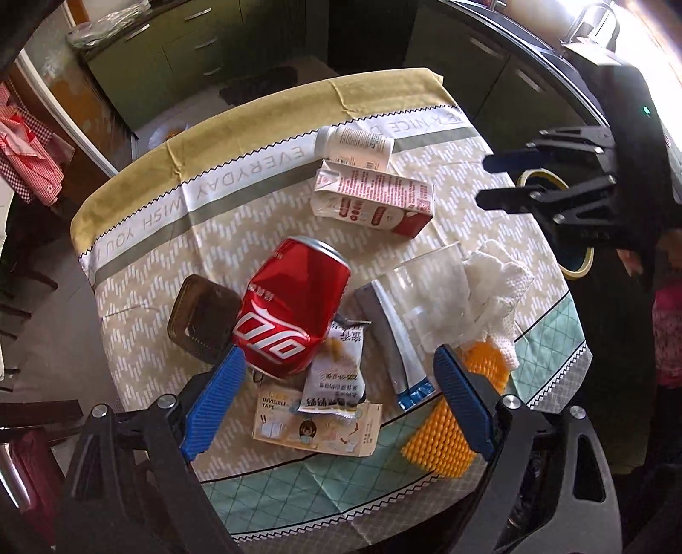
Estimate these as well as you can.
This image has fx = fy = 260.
The spot at [332, 435] or the spot at [329, 66]: which one is nearer the camera?
the spot at [332, 435]

Is the spot at [145, 320] located more distant from the camera compared to the spot at [204, 78]? Write 1 for yes and 0 for no.
0

How far away does the spot at [359, 211] sit from the point where this was shot? Roughly is fine.
0.24m

Could you estimate how far the spot at [183, 154] is from the camera? Roughly is fine.
0.27m

Give an estimate of the distance between the spot at [312, 424] and the spot at [183, 154]. Roughly is fine.
0.35m

Find the depth of the spot at [312, 424]. Roughly is fine.
0.21m

